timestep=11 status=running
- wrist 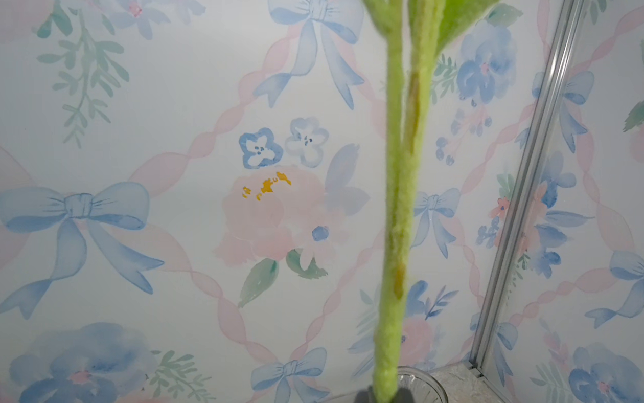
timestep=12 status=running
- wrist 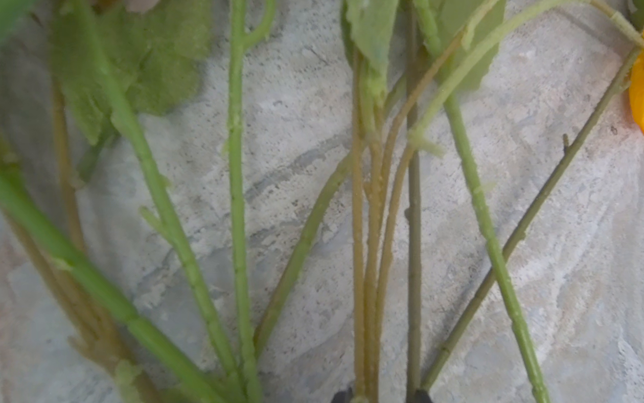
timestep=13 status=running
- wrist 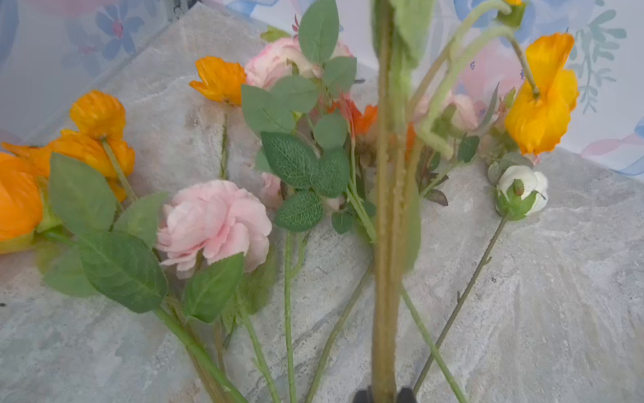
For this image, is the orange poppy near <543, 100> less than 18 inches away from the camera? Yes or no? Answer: Yes
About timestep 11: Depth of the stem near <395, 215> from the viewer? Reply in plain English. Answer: The image puts the stem near <395, 215> at a depth of 3.3 inches.
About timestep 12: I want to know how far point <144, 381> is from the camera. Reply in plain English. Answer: The depth of point <144, 381> is 4.1 inches.
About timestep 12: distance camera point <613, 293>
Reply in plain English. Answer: The distance from the camera to point <613, 293> is 5.7 inches.
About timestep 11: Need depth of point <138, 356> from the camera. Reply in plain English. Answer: Point <138, 356> lies at roughly 21.9 inches from the camera.
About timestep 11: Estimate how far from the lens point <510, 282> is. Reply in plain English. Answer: The distance from the camera to point <510, 282> is 30.6 inches.
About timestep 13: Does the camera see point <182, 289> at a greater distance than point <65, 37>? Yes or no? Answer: No
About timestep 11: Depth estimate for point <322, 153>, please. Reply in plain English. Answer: The camera depth at point <322, 153> is 22.6 inches.
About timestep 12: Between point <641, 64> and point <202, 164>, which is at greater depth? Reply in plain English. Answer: Depth comparison of point <641, 64> and point <202, 164>: the farther is point <641, 64>.
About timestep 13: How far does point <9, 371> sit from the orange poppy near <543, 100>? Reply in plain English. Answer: The distance of the orange poppy near <543, 100> from point <9, 371> is about 14.7 inches.
